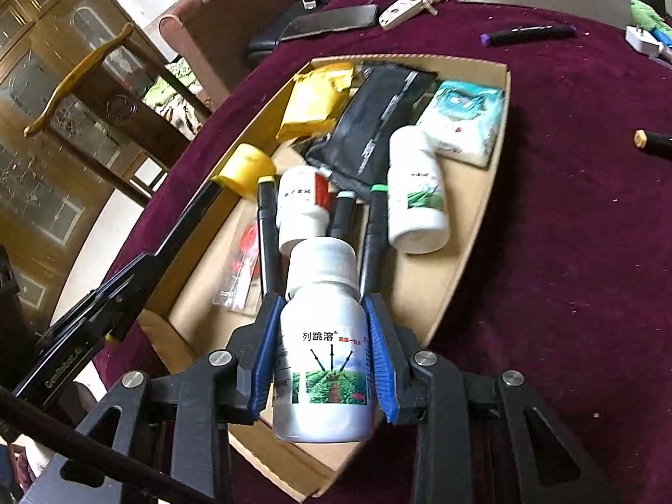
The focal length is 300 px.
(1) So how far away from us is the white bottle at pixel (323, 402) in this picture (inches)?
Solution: 3.2 in
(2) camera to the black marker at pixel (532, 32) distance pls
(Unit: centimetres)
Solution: 21.9 cm
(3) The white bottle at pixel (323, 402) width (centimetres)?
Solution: 3.1 cm
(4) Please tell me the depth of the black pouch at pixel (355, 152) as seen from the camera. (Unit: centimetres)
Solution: 19.8 cm
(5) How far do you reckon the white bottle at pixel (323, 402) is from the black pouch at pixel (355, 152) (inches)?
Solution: 6.3 in
